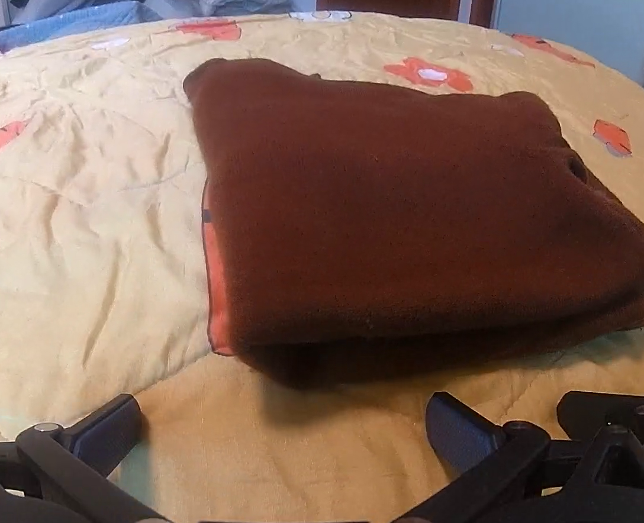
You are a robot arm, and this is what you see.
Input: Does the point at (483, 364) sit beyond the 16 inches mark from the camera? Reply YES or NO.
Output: NO
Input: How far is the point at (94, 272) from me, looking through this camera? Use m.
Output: 0.191
